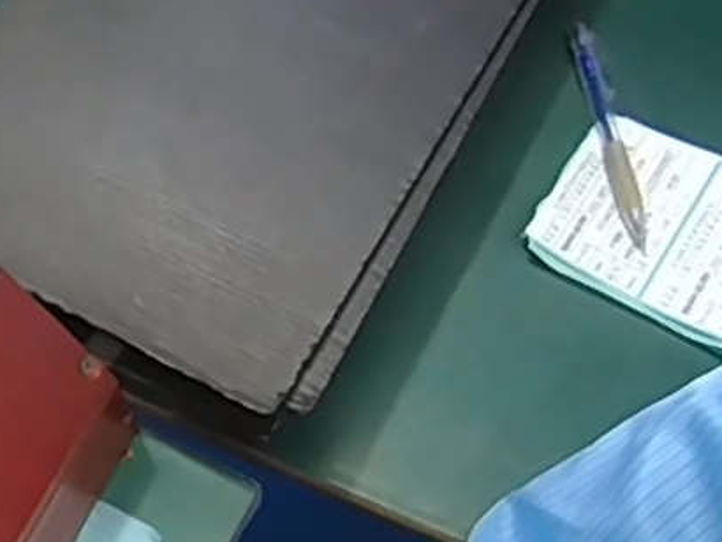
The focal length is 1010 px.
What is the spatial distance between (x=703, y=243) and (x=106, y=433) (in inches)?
11.46

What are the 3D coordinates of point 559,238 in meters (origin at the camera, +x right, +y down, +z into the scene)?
(0.093, -0.015, 0.501)

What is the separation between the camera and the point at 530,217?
509 mm

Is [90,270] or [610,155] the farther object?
[610,155]

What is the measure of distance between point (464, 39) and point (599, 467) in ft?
0.655

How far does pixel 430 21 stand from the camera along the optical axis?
1.574 feet

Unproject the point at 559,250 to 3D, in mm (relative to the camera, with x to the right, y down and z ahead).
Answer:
(92, -9, 497)

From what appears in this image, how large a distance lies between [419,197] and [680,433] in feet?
0.458

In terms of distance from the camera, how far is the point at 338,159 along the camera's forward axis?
0.446 m

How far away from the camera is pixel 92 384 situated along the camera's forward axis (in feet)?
1.259

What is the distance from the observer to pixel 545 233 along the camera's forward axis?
0.500m

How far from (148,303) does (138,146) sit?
0.256 ft

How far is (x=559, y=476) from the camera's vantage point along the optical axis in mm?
423

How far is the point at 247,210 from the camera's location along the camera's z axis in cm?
43.1

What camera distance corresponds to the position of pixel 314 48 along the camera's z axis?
0.467 meters

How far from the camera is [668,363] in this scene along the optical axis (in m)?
0.475

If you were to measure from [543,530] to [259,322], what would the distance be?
0.139m

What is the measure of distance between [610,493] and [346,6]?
0.800ft

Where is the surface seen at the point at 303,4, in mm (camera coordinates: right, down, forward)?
(-28, -122, 476)

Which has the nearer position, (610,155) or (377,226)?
(377,226)
